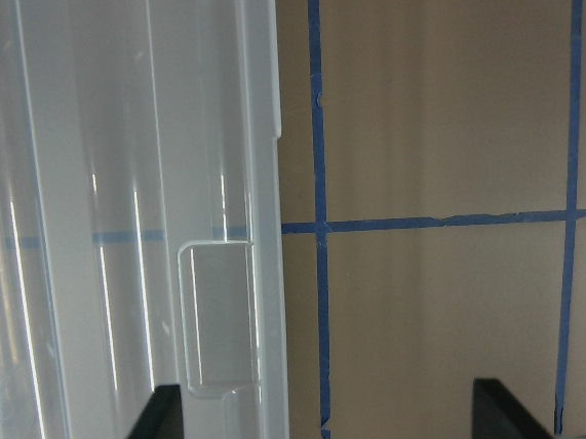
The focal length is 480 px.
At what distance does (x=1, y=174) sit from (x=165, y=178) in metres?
0.139

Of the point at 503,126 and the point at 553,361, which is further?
the point at 553,361

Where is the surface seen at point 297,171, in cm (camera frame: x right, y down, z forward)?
(0.4, -4.3, 42.9)

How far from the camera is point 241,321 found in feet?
1.470

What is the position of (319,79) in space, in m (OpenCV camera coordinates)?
(0.023, -0.122, 0.417)

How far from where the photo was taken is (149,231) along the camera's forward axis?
0.427 m

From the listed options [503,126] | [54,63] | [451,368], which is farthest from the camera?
[451,368]

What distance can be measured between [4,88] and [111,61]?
0.092 m

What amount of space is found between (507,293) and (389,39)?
264 millimetres

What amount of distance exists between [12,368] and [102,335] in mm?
86

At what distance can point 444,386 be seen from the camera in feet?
1.554

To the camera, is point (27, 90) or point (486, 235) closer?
point (27, 90)

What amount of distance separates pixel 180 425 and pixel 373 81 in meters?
0.349

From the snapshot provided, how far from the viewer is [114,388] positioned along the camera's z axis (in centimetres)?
45.0

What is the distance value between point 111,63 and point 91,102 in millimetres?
37

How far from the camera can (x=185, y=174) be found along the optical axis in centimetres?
42.2

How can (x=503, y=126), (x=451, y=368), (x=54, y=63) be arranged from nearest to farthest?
(x=54, y=63) < (x=503, y=126) < (x=451, y=368)

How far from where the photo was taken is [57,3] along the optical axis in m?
0.391

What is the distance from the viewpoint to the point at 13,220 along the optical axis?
416mm

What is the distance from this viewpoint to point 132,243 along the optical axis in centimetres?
42.8

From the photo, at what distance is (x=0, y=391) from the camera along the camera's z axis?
1.434 ft

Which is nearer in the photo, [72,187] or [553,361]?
[72,187]

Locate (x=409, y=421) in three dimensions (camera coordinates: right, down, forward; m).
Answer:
(0.117, 0.202, 0.477)
